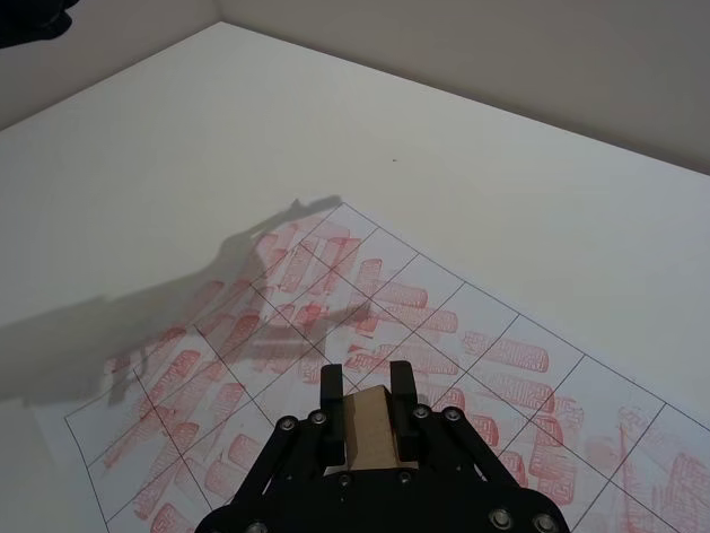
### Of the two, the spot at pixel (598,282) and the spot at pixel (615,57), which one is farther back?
spot at pixel (615,57)

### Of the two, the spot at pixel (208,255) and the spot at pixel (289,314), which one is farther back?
spot at pixel (208,255)

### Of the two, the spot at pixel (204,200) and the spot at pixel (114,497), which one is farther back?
spot at pixel (204,200)

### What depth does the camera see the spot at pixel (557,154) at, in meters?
0.255

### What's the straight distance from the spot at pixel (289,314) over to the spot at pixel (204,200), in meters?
0.138

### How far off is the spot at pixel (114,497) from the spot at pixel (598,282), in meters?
0.247

